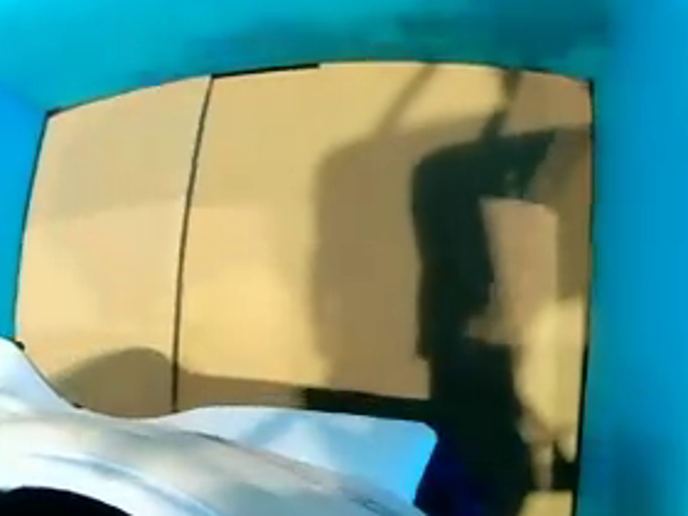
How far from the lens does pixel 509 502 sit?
21.6cm

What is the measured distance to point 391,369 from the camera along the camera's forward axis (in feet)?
0.791

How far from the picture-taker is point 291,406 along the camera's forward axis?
9.84 inches

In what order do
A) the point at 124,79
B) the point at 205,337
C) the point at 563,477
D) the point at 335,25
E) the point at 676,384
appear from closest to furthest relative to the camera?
the point at 676,384, the point at 563,477, the point at 335,25, the point at 205,337, the point at 124,79

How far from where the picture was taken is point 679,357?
0.116 meters

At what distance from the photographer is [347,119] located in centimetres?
27.1

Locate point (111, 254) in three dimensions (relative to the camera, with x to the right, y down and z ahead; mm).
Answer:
(-141, -9, 293)

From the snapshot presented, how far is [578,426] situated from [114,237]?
0.278 m

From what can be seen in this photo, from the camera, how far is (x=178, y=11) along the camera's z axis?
23.3 centimetres

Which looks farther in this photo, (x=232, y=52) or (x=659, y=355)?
(x=232, y=52)

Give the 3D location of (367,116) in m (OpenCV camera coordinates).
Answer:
(0.009, -0.075, 0.269)

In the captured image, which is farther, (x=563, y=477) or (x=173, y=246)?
(x=173, y=246)

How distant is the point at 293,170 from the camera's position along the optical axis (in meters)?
0.273

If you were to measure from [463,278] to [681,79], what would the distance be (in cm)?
14.0

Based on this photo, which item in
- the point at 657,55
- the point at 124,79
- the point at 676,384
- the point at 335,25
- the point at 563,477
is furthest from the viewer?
the point at 124,79

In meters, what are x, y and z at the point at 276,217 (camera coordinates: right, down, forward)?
(-0.036, -0.022, 0.270)

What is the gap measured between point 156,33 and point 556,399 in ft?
0.922

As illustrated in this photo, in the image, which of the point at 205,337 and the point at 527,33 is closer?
the point at 527,33

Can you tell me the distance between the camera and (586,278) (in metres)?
0.228

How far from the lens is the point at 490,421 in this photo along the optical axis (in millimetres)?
226

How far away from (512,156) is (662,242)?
4.68 inches

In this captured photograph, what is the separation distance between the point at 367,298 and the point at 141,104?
0.198m

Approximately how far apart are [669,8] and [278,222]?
0.201 meters
